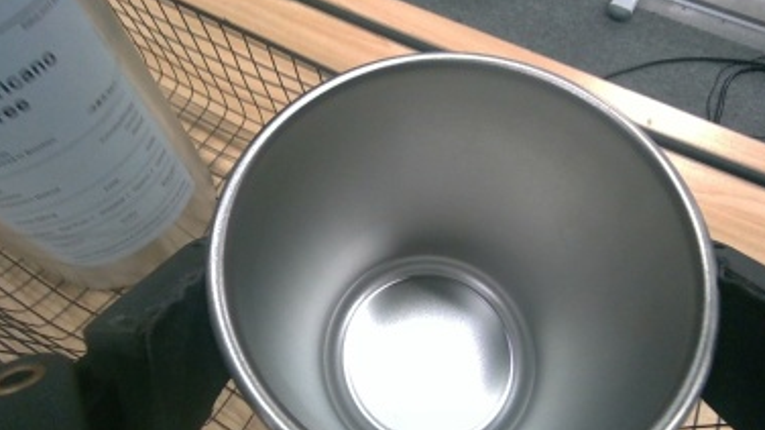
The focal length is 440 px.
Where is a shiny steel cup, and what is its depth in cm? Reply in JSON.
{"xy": [462, 290], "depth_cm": 12.6}
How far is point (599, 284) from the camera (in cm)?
9.1
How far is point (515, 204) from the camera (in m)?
0.101
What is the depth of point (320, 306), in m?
0.105
